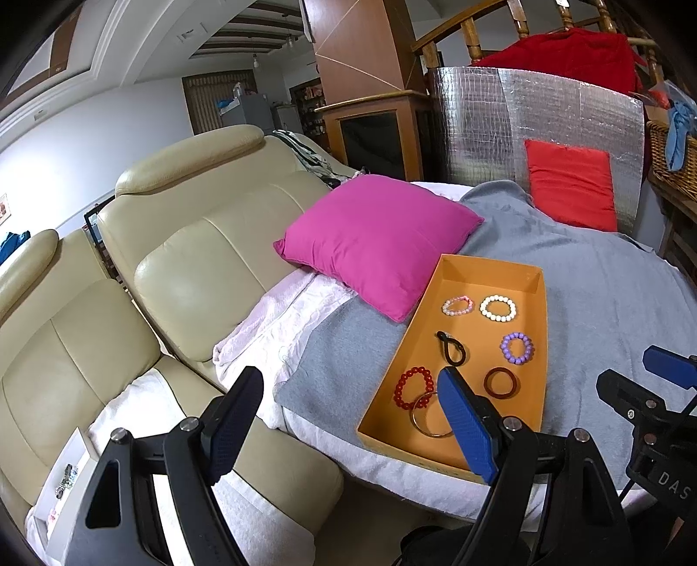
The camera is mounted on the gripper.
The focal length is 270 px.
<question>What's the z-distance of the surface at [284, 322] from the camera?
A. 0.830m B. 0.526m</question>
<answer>B. 0.526m</answer>
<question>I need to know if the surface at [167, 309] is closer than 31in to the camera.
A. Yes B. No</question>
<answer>A. Yes</answer>
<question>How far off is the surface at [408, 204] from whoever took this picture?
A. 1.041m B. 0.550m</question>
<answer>B. 0.550m</answer>
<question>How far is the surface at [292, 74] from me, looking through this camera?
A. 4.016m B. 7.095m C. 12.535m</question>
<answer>A. 4.016m</answer>
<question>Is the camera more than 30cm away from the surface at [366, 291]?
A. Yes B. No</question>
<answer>A. Yes</answer>
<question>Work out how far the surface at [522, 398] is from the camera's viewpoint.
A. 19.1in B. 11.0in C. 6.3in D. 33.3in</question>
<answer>B. 11.0in</answer>
